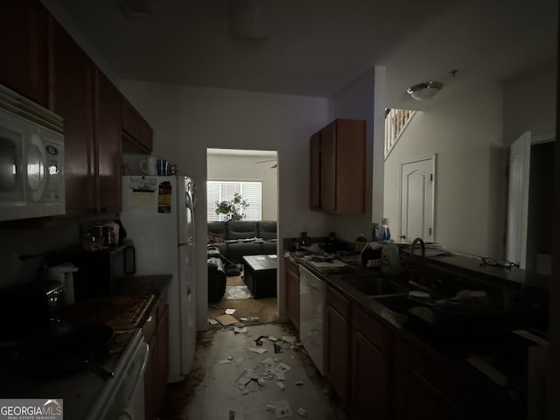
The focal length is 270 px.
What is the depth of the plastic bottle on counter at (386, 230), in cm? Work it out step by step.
Edge pixels: (386, 217), (386, 241)
Real size ≈ 22.7 cm
Size in pixels = 241 - 217 = 24 px
Depth = focal length × real size / size in pixels = 270 × 22.7 / 24 = 255.4 cm
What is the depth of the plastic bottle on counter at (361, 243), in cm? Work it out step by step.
Edge pixels: (364, 235), (356, 250)
Real size ≈ 17.1 cm
Size in pixels = √((364 - 356)² + (250 - 235)²) = 17 px
Depth = focal length × real size / size in pixels = 270 × 17.1 / 17 = 271.6 cm
